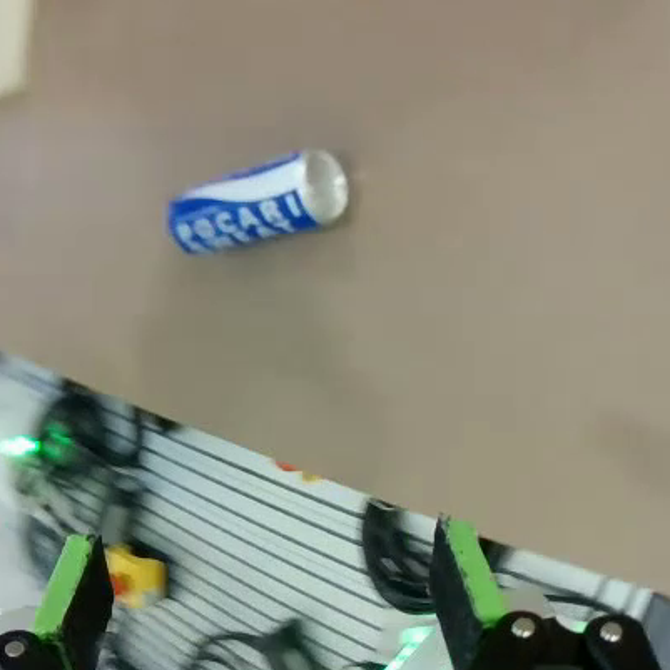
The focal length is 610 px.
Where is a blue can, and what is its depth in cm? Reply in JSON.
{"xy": [291, 194], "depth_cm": 38.3}
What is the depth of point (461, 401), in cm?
37.5
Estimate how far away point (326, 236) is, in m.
0.429
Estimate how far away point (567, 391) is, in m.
0.328
